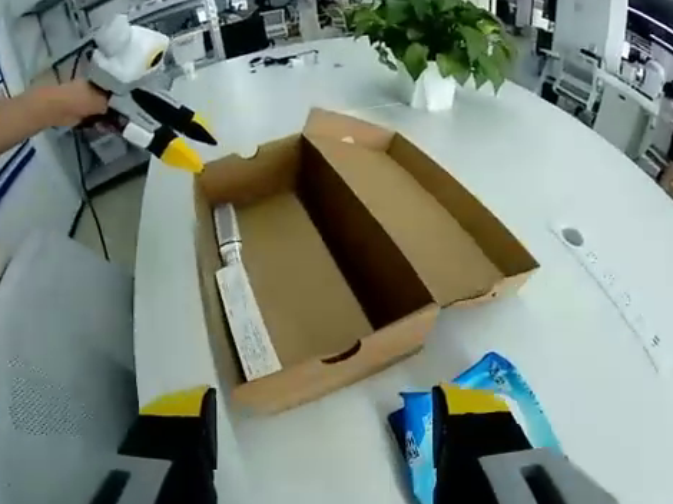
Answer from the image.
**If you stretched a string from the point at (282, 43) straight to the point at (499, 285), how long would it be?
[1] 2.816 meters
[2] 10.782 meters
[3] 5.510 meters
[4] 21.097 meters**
3

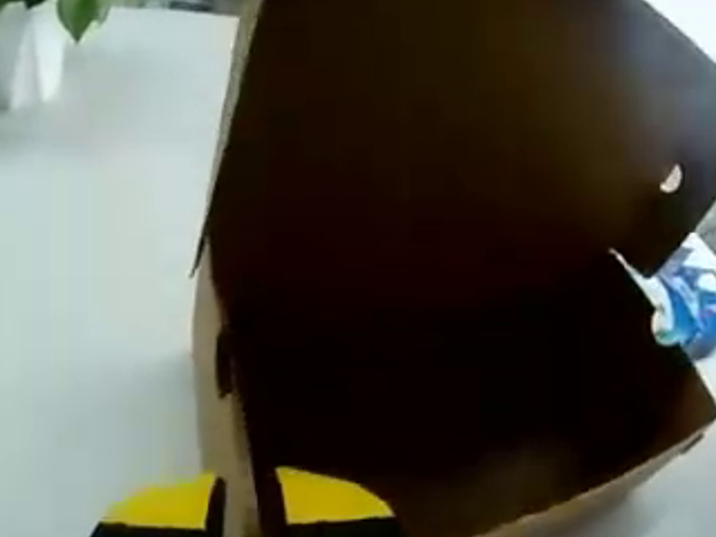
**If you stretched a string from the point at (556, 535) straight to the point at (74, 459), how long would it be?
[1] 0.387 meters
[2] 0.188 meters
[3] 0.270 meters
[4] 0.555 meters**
3

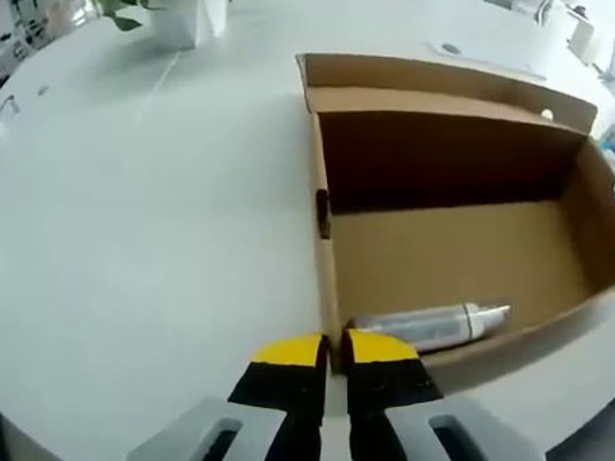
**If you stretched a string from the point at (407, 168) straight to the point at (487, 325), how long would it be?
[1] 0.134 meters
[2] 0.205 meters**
1

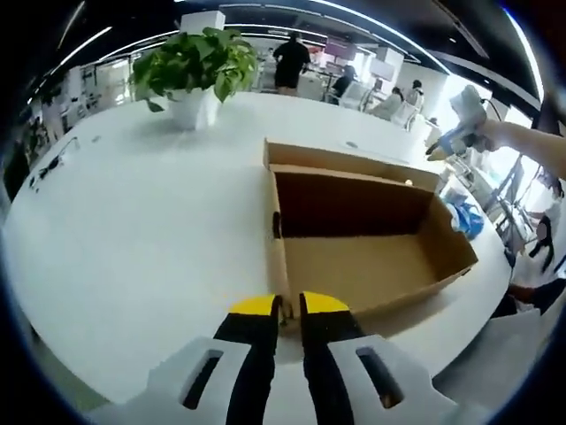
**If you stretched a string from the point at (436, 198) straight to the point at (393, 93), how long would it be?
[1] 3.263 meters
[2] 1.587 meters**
1

